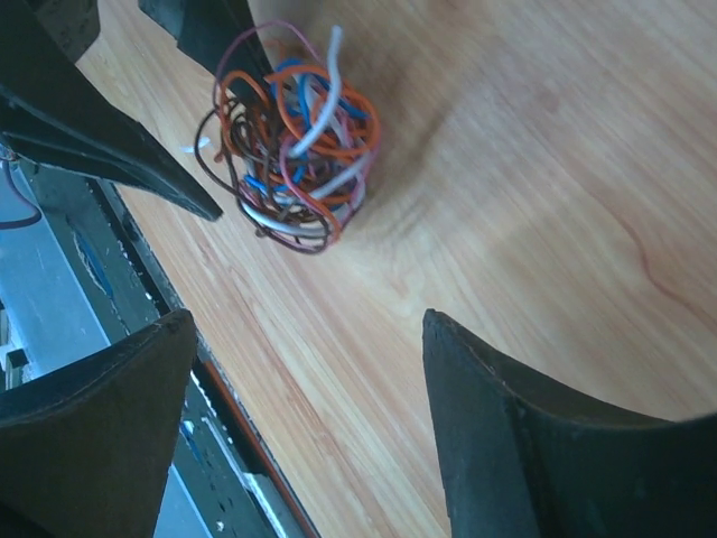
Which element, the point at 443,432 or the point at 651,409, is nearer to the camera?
the point at 443,432

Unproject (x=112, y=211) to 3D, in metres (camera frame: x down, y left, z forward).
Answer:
(-0.049, 0.211, 0.395)

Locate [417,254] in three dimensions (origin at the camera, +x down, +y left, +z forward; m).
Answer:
(-0.006, -0.023, 0.193)

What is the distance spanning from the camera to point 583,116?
0.141 meters

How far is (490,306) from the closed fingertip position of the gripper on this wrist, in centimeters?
7.1

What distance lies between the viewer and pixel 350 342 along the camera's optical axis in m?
0.231

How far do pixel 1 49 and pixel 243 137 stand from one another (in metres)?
0.080

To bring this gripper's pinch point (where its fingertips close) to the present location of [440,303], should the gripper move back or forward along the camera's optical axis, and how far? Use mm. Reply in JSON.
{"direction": "forward", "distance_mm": 43}

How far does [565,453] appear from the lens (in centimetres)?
6.2

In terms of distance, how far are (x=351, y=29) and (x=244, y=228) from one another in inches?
4.79

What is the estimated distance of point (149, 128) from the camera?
1.002ft

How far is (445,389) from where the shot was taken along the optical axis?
0.391ft

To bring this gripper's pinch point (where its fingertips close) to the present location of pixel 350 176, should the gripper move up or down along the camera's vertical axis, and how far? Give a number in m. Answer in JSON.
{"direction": "up", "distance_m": 0.050}

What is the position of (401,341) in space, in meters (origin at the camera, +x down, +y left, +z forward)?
(0.031, -0.018, 0.210)

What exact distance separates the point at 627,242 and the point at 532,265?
0.029 meters

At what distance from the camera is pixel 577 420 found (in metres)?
0.066

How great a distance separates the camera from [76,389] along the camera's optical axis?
0.081 meters

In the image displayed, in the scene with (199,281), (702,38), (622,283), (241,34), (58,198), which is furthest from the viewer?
(58,198)

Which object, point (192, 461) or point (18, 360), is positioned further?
point (18, 360)

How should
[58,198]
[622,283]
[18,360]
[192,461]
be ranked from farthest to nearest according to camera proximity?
1. [18,360]
2. [58,198]
3. [192,461]
4. [622,283]

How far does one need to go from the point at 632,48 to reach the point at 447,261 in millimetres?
86

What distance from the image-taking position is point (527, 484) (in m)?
0.073

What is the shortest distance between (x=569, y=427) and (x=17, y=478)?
0.239 feet

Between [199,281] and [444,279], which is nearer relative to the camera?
[444,279]

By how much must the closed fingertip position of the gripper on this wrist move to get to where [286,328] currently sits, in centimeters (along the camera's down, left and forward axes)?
(1.6, 2.3, 11.5)

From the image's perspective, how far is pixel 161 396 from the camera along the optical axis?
0.380 ft

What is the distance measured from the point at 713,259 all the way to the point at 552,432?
3.82 inches
